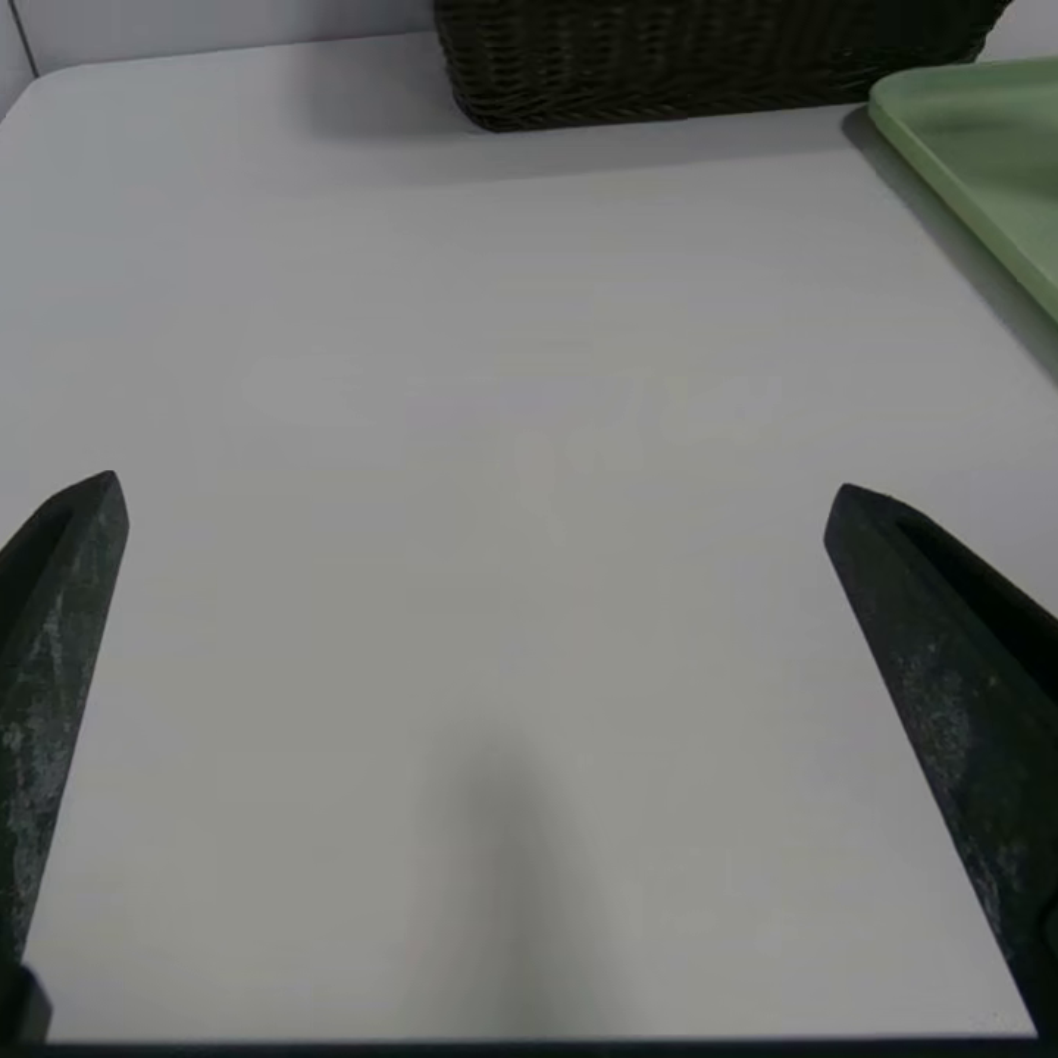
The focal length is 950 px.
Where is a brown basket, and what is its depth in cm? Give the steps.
Pixel: (553, 60)
Opposite edges: (447, 65), (926, 65)
Span in the image = 926 - 447 = 479 px
Actual span ~ 21.4 cm
Distance = focal length * actual span / span in the image = 950 * 21.4 / 479 = 42.4 cm
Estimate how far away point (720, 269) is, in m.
0.34
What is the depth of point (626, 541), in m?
0.25
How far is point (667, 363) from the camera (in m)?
0.30
